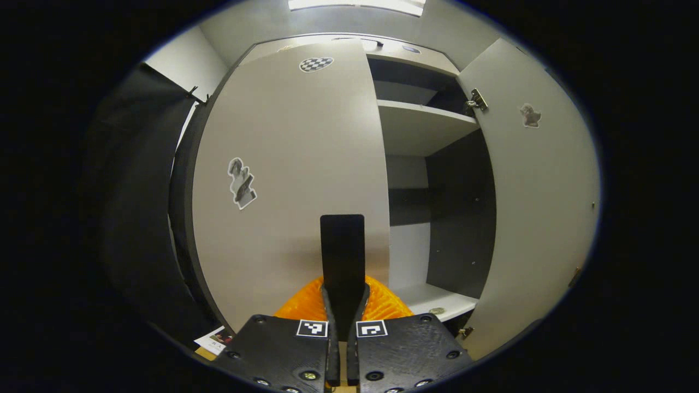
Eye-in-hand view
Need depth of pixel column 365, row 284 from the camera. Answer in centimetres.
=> 11.9
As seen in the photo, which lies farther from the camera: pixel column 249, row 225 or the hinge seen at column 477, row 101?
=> hinge seen at column 477, row 101
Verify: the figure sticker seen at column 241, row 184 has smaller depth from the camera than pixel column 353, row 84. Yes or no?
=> Yes.
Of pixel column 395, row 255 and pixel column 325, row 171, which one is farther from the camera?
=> pixel column 395, row 255
